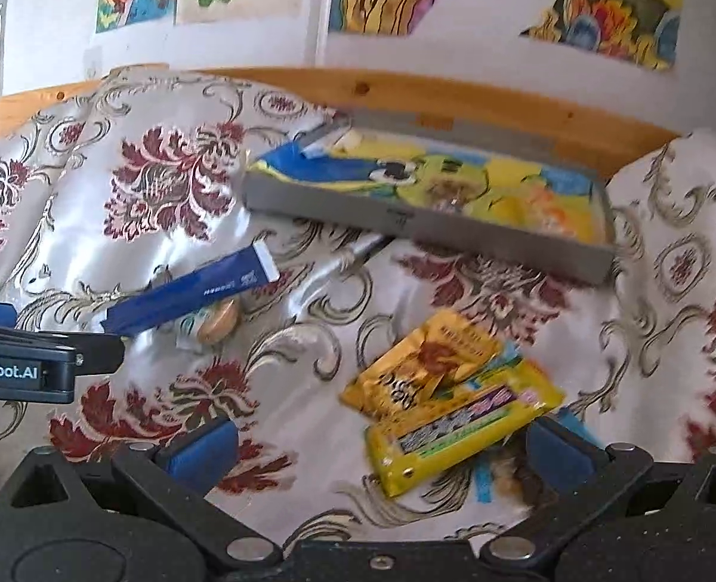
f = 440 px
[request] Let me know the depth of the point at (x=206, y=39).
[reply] 68.0 centimetres
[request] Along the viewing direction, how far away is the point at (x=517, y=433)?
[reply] 23.6 centimetres
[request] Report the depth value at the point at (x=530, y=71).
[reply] 56.1 centimetres
